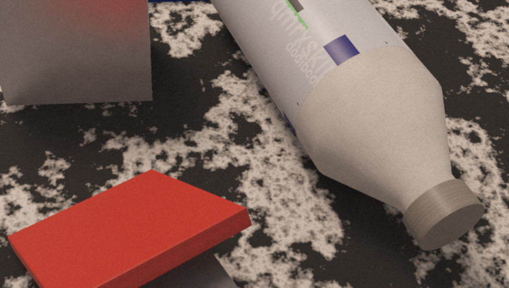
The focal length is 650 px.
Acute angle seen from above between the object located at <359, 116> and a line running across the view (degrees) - 65 degrees
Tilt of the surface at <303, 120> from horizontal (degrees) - 82 degrees
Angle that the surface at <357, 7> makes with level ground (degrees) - 14 degrees
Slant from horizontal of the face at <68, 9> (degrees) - 90 degrees
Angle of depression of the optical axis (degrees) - 50 degrees
